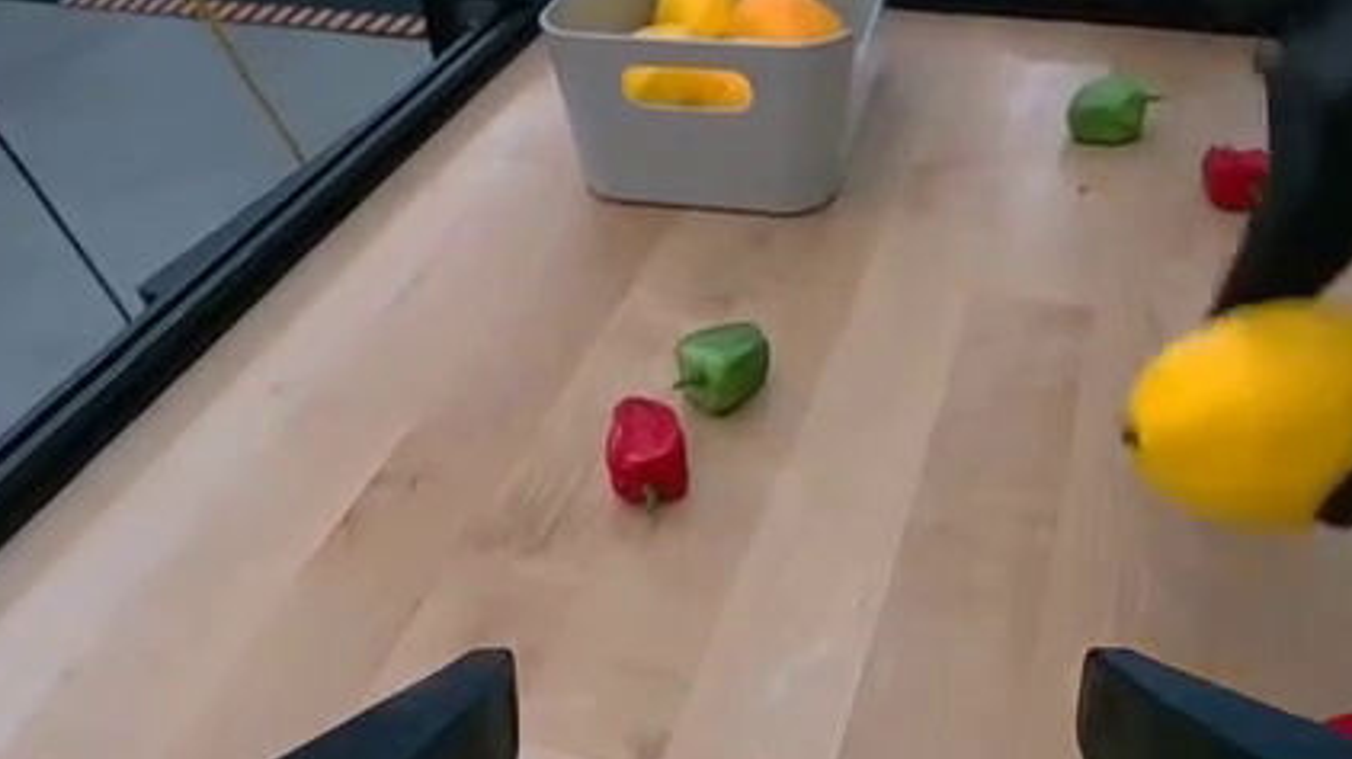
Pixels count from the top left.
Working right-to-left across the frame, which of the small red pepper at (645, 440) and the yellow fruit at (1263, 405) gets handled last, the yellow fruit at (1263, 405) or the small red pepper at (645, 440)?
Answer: The small red pepper
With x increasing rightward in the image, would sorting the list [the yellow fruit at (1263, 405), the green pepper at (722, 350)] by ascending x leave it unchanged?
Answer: No
